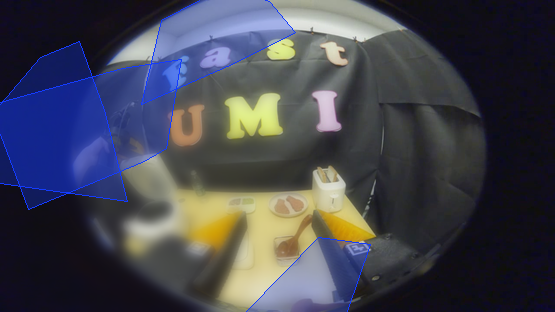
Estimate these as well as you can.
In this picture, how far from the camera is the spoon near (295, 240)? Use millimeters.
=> Estimated at 335 mm.
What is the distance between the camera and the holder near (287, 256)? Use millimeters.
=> The depth is 305 mm.
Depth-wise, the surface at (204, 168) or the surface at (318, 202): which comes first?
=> It looks like the surface at (318, 202) is nearer.
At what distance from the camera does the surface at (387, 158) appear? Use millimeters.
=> About 789 mm from the camera.
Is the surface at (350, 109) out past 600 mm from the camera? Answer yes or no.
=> Yes
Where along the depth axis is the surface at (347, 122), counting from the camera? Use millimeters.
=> I'd estimate 836 mm.
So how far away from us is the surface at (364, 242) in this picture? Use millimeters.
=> Roughly 62 mm.
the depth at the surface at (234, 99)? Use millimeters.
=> 801 mm from the camera.
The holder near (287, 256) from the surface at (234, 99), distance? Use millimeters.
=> Just about 955 mm.
